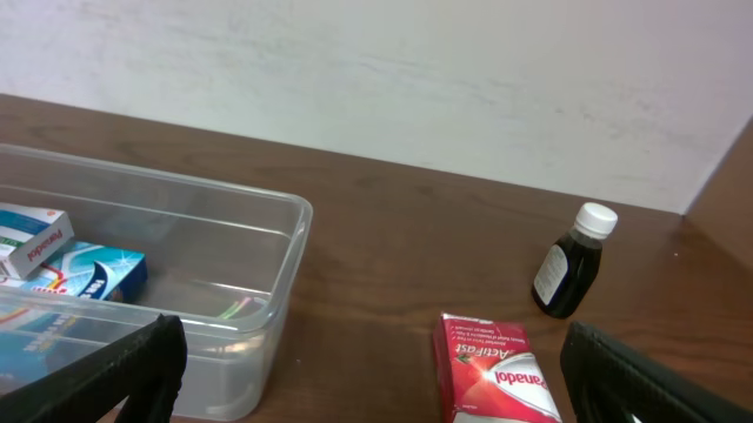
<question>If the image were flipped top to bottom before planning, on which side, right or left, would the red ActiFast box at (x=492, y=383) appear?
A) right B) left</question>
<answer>A) right</answer>
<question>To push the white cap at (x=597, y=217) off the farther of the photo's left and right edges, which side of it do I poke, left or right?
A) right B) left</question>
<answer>A) right</answer>
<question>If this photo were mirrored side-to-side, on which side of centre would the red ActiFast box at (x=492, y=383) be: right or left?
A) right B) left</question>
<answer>B) left</answer>
